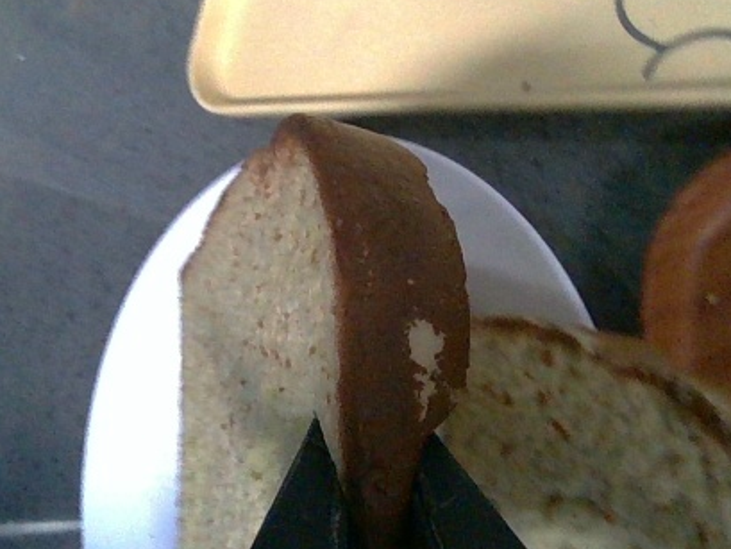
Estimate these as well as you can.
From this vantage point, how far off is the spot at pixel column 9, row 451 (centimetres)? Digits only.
37.9
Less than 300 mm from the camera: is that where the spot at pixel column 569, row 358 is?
yes
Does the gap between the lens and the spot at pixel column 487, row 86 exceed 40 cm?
no
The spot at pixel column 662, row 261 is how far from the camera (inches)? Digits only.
6.7
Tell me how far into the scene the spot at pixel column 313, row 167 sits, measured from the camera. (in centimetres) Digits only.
9.9
